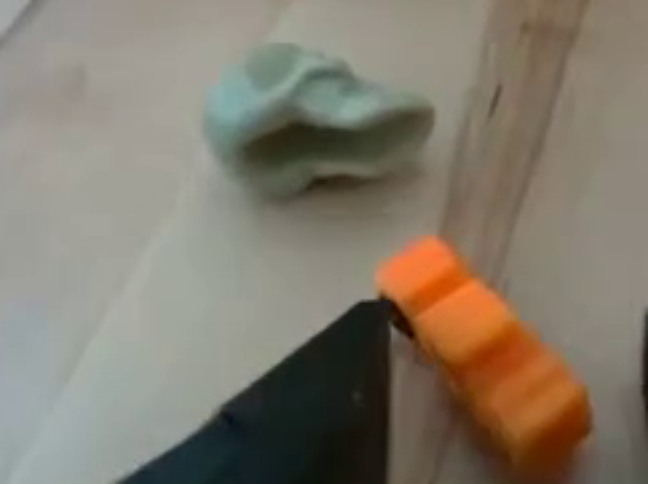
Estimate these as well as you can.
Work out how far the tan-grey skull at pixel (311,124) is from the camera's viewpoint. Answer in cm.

I'd estimate 12.5 centimeters.

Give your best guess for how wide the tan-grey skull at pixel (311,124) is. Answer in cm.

Around 2.9 centimeters across.

